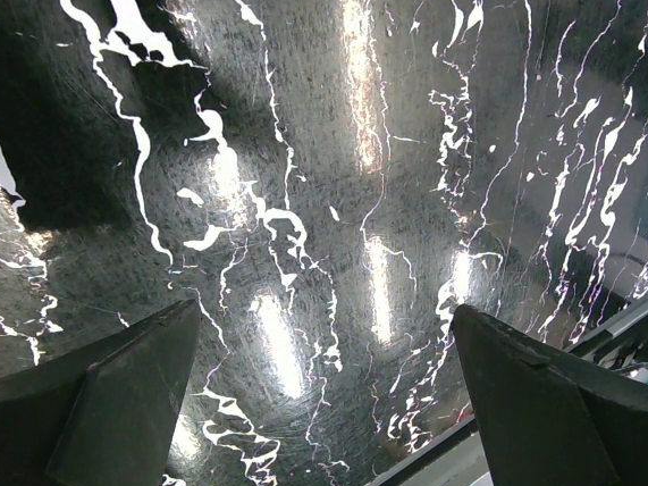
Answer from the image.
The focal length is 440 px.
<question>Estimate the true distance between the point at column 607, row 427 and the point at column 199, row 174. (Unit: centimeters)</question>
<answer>Straight line: 14.9 centimeters.</answer>
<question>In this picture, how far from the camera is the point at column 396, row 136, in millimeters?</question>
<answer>Somewhere near 209 millimeters.</answer>
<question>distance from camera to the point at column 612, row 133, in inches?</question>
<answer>It's about 11.8 inches away.</answer>
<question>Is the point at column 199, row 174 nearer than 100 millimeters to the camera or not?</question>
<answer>nope</answer>
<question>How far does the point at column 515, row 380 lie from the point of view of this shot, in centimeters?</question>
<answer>Approximately 9.9 centimeters.</answer>
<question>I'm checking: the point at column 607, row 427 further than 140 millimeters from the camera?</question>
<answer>nope</answer>
